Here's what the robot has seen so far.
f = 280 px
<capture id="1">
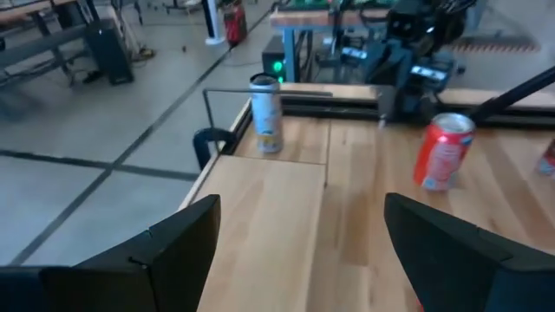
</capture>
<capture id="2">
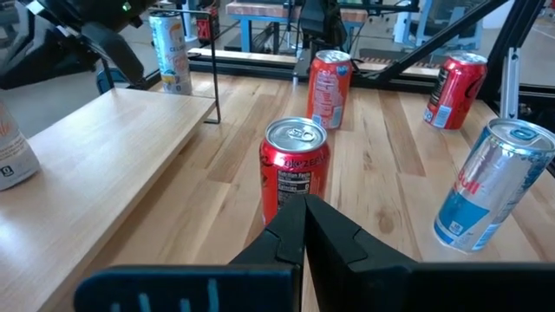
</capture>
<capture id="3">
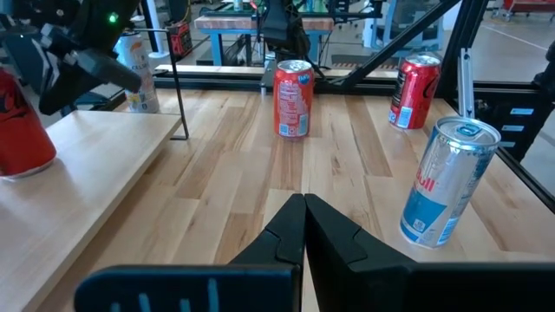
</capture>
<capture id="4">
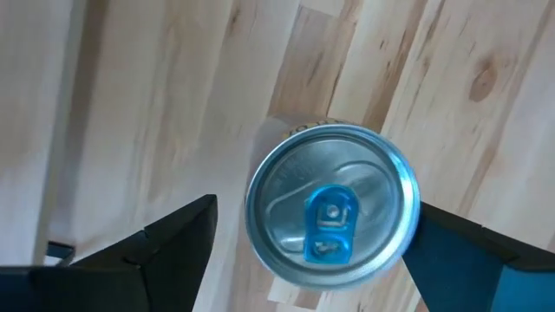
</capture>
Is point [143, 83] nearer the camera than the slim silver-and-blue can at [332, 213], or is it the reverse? The slim silver-and-blue can at [332, 213].
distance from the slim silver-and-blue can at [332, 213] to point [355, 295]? 19.4 centimeters.
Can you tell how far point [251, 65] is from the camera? 19.4 centimeters.
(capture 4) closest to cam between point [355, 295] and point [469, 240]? Point [469, 240].
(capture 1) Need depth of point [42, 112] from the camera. 274.9 centimeters.
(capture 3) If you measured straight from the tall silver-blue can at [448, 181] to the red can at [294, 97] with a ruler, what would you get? 25.9 centimeters.
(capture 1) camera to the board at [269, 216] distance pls 41.1 centimeters.
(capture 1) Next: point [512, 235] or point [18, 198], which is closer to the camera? Point [512, 235].
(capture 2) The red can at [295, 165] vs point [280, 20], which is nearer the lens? The red can at [295, 165].
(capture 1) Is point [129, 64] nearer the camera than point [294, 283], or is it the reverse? Point [294, 283].
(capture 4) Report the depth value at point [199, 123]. 20.0 centimeters.
